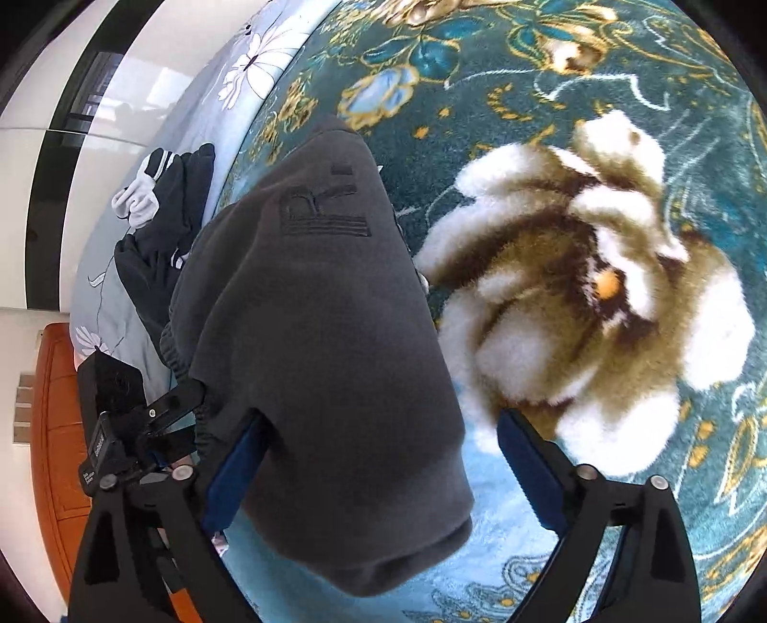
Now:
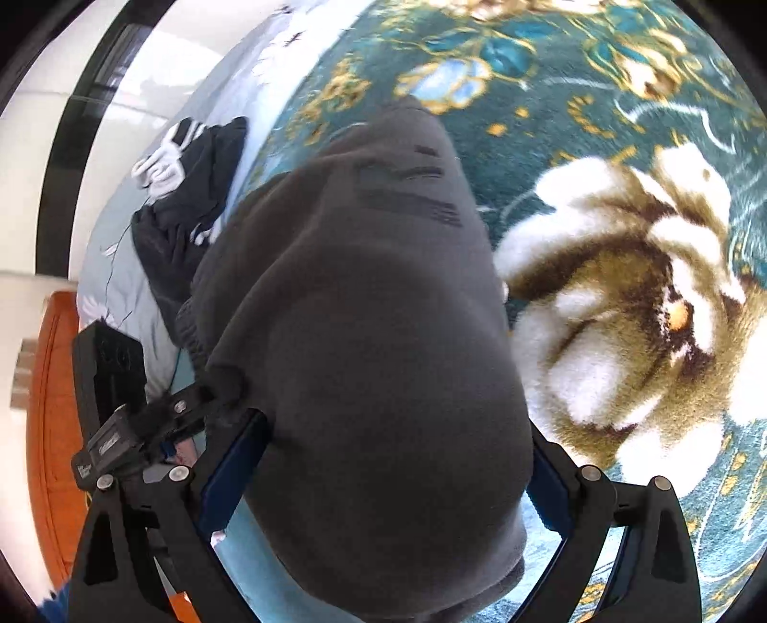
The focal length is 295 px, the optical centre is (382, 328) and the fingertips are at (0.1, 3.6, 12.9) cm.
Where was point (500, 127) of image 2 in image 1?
[424, 130]
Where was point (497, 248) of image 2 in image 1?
[423, 244]
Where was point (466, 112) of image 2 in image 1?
[395, 119]
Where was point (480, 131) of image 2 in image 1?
[406, 135]
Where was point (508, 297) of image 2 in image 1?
[431, 289]
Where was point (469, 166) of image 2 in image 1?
[397, 171]
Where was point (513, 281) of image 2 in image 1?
[438, 272]
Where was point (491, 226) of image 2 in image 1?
[416, 225]
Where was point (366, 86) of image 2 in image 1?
[314, 105]
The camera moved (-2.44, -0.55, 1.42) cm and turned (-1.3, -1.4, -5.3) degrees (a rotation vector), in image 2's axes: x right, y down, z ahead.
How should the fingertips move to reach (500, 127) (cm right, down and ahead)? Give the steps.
Same point in image 1: (424, 130)
Lens distortion: too large to triangulate
Depth ≈ 11.7 cm
Right of the camera ≈ 6.1 cm
Down from the camera ≈ -10.4 cm
From the fingertips = (right, down, depth) - fingertips = (6.1, -10.4, 11.7) - (0.1, 3.6, 12.9) = (6.0, -14.0, -1.2) cm
Is that point where the fingertips would close? no
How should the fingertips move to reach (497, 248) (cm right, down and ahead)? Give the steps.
Same point in image 1: (423, 244)
Lens distortion: too large to triangulate
Depth ≈ 11.9 cm
Right of the camera ≈ 5.1 cm
Down from the camera ≈ -3.5 cm
From the fingertips = (right, down, depth) - fingertips = (5.1, -3.5, 11.9) - (0.1, 3.6, 12.9) = (5.0, -7.1, -1.0) cm
Is that point where the fingertips would close? no
